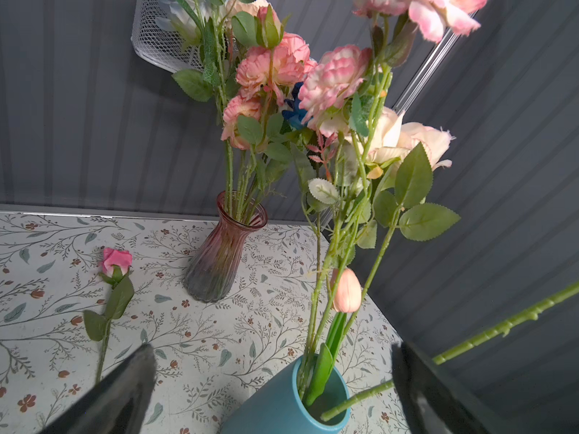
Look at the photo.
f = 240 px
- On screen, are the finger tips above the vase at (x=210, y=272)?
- No.
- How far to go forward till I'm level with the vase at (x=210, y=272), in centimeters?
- The vase at (x=210, y=272): 31.0 cm.
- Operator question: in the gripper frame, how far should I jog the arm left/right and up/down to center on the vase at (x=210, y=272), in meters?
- Move the gripper 0.122 m left and 0.212 m down.
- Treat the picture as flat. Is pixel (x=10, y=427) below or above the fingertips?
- In the picture, pixel (x=10, y=427) is below the fingertips.
